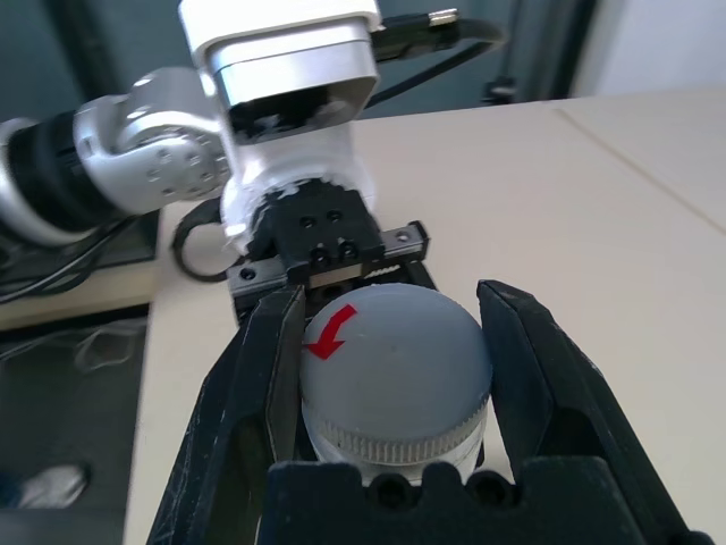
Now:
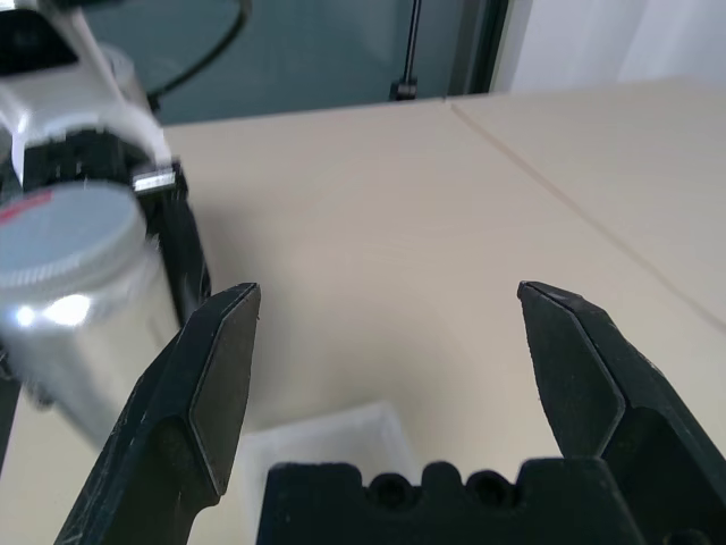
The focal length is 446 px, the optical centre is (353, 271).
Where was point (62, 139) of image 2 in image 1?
[291, 190]
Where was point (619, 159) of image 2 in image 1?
out of view
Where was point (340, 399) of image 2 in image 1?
[490, 452]
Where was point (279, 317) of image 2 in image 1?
hidden
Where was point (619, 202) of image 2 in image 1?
out of view
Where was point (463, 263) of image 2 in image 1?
[601, 295]
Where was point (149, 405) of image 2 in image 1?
on the gripper
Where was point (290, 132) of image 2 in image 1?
[385, 140]
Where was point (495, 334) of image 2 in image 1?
[654, 382]
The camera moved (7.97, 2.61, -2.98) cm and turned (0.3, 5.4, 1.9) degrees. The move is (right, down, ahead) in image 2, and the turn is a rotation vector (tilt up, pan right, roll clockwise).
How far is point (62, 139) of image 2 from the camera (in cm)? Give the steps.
Same point in image 1: (291, 190)
Lens distortion: small
With the camera's turn undone = (291, 190) rotated by (-0.3, -5.4, -1.9) degrees = (245, 194)
Shift in x = 245 - 62 = 183 px
Pixels from centre = 245 - 353 = -108 px
Depth = (focal length · move right - pixels from centre · move ahead) / shift = (446 · 7.97 - (-108) · (-2.98)) / 183 = (3554.62 - 321.84) / 183 = 3232.78 / 183 = 17.7 cm
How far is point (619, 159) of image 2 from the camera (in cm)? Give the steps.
Same point in image 1: out of view, so can't triangulate
Depth by eye ≈ 65.7 cm
